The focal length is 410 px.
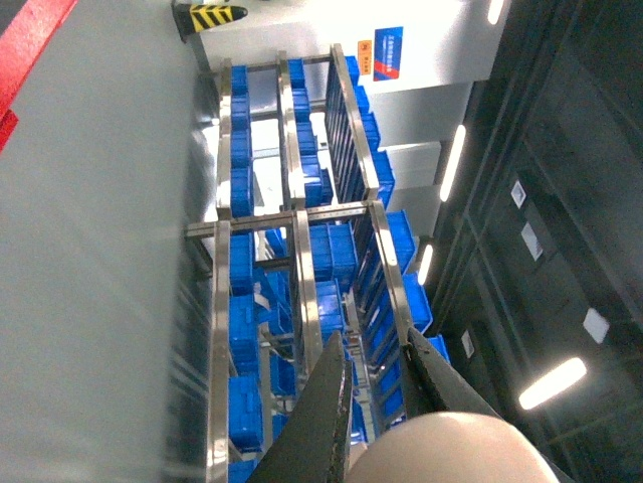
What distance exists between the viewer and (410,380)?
8.6 cm

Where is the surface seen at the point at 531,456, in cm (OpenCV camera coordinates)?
(3.0, 3.1, 5.9)

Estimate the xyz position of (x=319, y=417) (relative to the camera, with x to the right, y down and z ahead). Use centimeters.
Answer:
(-0.2, 2.8, 6.8)

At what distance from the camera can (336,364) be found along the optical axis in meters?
0.14

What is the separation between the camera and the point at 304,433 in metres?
0.07

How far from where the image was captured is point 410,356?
0.09 m

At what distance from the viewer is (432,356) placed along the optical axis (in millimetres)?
86

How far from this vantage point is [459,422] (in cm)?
6.6

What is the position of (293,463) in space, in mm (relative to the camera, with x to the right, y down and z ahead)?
(-6, 31, 59)

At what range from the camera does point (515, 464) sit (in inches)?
2.28

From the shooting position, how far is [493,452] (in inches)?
2.37

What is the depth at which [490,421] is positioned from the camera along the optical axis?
6.7cm
